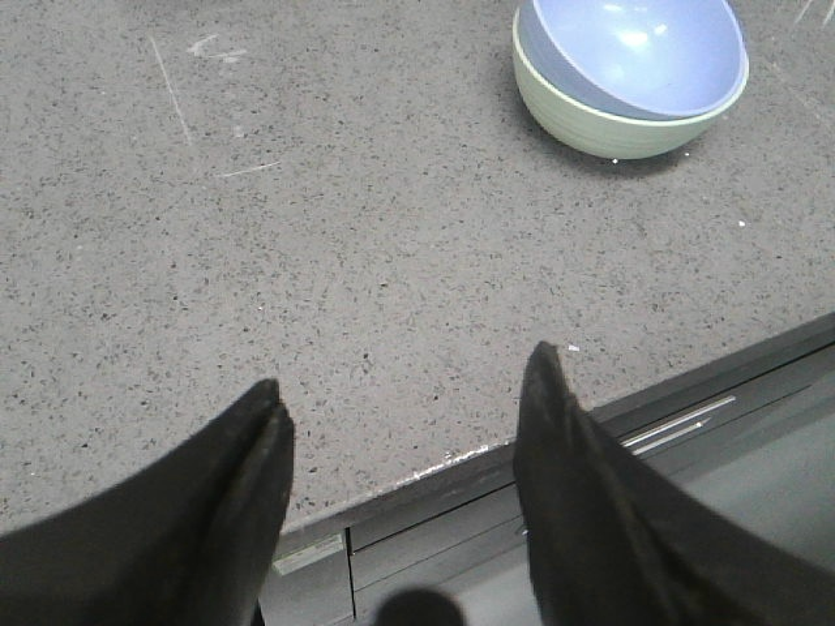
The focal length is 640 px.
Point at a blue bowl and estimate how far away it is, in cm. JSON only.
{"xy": [642, 59], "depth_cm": 41.7}
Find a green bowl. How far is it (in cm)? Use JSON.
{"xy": [607, 136], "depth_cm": 34.5}
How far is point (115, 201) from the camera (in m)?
0.345
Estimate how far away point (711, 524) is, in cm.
7.4
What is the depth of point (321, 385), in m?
0.299
